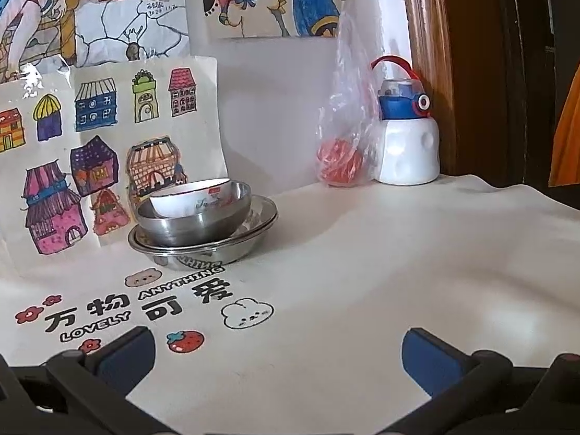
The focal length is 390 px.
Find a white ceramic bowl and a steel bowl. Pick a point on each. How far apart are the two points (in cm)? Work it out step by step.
White ceramic bowl: pixel (191, 198), depth ~ 37.0 cm
Steel bowl: pixel (214, 224), depth ~ 37.4 cm
Offset across the image ~ 3.4 cm
Depth offset = 37.4 - 37.0 = 0.4 cm
Total distance = sqrt(offset across the image**2 + depth offset**2) = sqrt(3.4**2 + 0.4**2) = 3.4 cm
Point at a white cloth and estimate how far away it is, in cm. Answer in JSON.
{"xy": [510, 271], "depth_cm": 29.9}
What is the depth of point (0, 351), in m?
0.265
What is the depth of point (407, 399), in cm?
19.9
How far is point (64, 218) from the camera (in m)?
0.440
